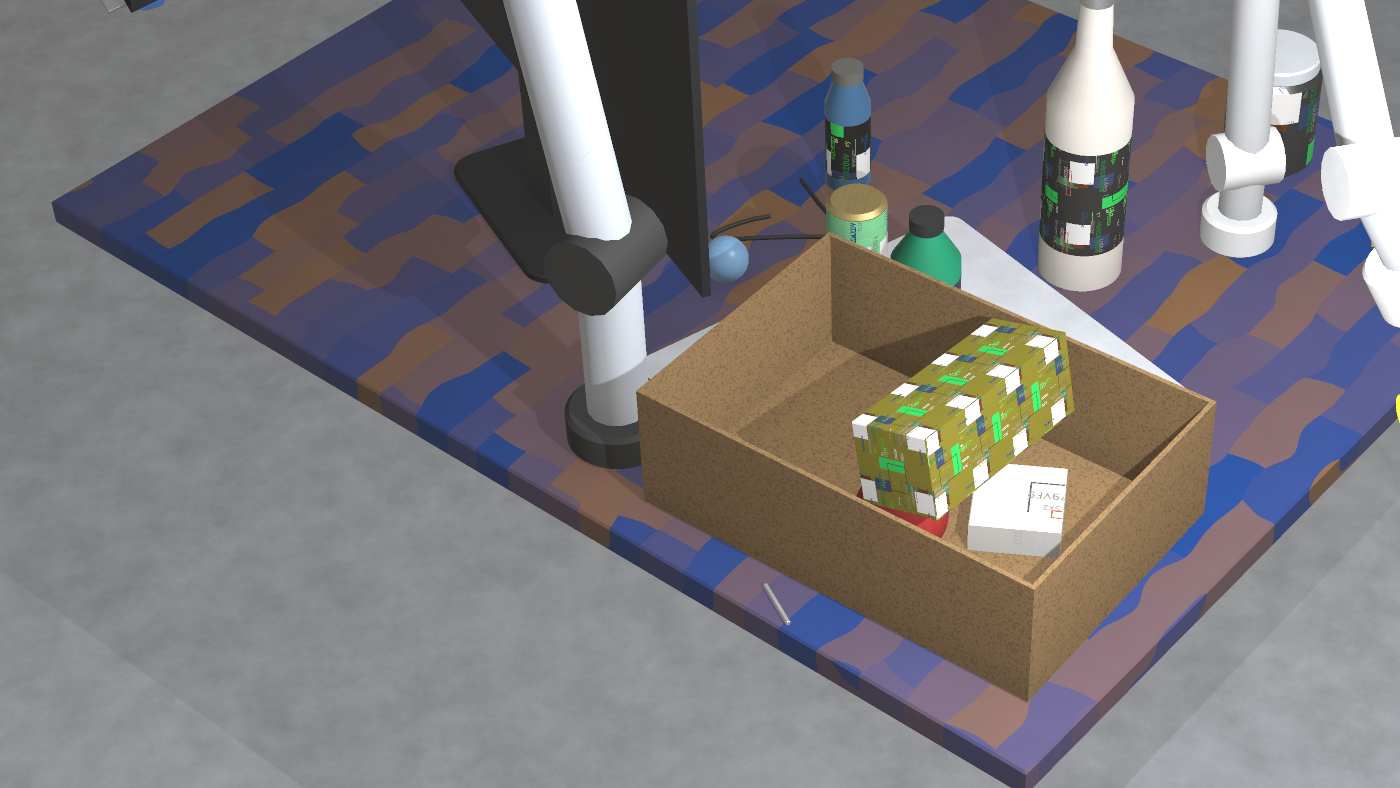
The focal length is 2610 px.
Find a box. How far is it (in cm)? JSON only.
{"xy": [963, 418], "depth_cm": 200.0}
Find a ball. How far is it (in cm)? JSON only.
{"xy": [727, 258], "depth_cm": 237.0}
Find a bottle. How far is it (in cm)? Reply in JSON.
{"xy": [847, 126], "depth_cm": 244.7}
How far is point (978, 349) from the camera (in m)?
2.087
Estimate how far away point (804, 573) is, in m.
2.087
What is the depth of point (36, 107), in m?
4.322
